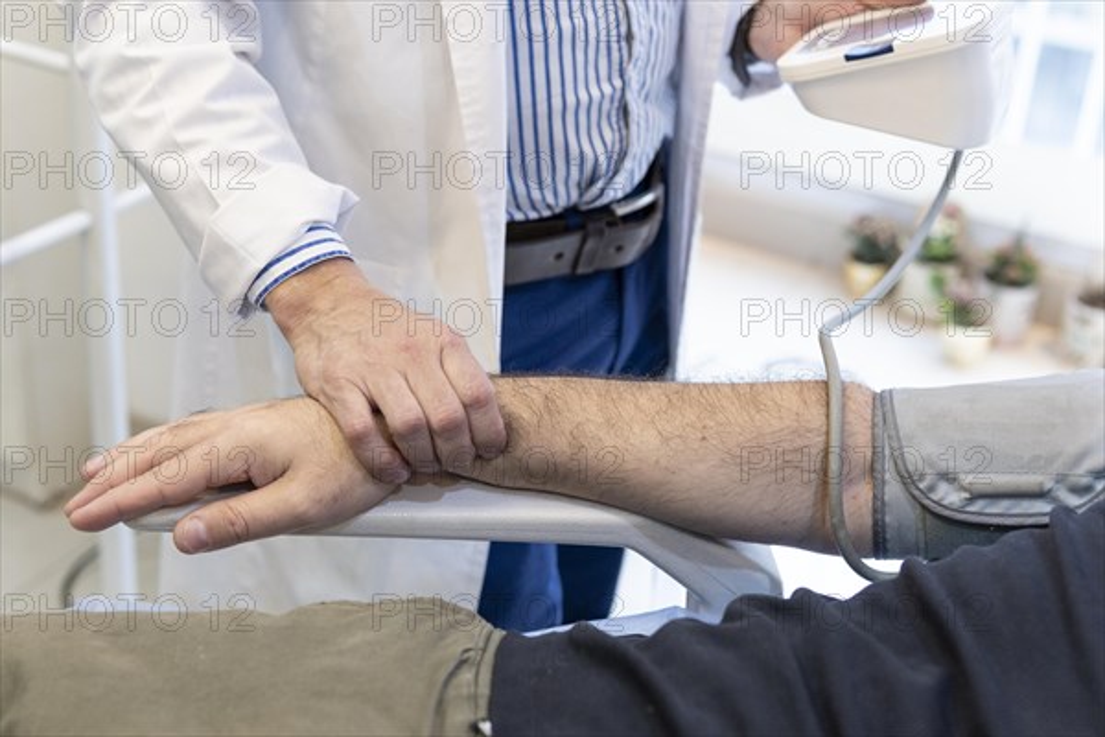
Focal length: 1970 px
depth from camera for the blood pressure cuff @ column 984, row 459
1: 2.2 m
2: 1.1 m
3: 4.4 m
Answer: 2
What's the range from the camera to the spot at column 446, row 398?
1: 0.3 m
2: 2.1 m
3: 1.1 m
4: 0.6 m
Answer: 3
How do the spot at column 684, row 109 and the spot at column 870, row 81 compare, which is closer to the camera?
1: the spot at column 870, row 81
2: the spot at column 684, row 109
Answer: 1
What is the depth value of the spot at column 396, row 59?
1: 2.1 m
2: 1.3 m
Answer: 2
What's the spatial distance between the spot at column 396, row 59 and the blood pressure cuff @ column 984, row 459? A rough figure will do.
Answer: 0.5 m.
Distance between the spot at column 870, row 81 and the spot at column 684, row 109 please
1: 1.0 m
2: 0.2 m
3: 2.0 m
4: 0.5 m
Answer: 2
